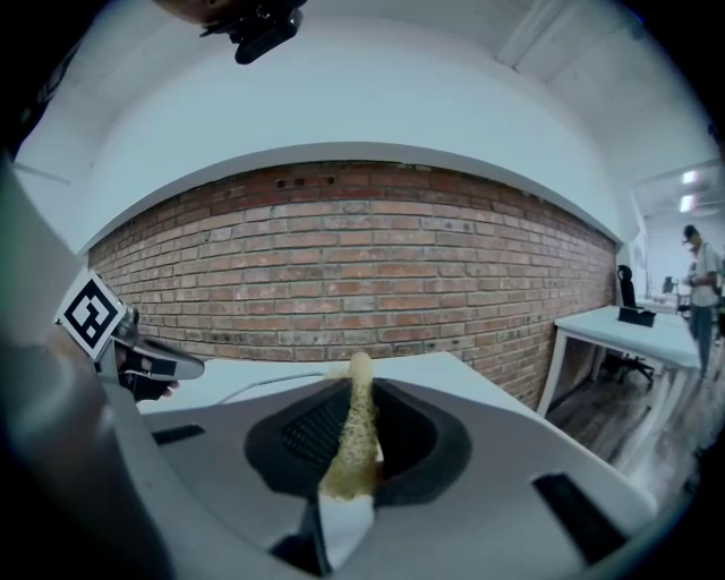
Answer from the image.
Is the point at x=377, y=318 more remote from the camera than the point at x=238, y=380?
Yes

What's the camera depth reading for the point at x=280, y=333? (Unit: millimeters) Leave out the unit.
575

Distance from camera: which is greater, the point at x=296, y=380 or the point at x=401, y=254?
point at x=401, y=254

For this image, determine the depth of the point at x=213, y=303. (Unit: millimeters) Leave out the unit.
548

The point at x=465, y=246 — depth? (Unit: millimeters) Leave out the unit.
613

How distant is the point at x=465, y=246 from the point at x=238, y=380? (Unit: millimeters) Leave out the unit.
877

